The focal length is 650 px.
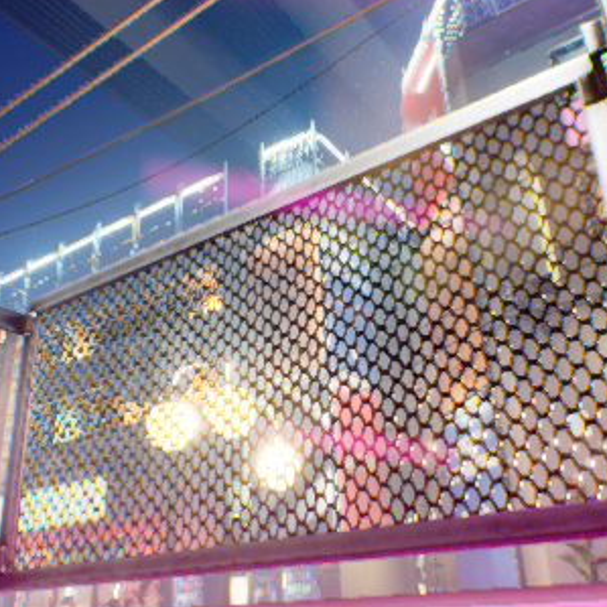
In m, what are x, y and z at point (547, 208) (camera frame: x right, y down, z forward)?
(4.74, -1.81, 12.53)

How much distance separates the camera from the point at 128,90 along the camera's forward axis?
34.6m

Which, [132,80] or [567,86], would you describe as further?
[132,80]

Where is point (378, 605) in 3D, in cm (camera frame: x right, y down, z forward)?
(12, 48, 100)

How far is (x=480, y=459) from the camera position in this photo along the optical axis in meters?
12.5

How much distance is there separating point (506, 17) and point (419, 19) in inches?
705

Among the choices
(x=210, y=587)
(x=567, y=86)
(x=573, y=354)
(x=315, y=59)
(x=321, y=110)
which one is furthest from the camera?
(x=321, y=110)

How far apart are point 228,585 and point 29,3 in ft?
106

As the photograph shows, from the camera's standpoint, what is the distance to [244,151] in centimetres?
3911

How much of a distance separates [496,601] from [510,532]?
526mm

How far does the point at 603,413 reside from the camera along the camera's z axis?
420 inches

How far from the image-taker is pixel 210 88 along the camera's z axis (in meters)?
32.2

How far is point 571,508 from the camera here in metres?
1.34

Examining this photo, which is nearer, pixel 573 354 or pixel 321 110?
pixel 573 354

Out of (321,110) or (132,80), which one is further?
(321,110)

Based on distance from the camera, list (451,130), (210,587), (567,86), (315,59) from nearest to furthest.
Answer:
(567,86) < (451,130) < (210,587) < (315,59)

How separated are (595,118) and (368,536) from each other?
1.18m

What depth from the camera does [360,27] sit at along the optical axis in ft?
95.9

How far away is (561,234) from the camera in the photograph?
12.2m

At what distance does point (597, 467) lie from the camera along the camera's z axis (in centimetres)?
1043

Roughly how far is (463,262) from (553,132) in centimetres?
307

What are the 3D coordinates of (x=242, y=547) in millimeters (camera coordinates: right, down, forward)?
(-167, 686, 1788)

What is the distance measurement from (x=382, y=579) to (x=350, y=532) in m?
16.8
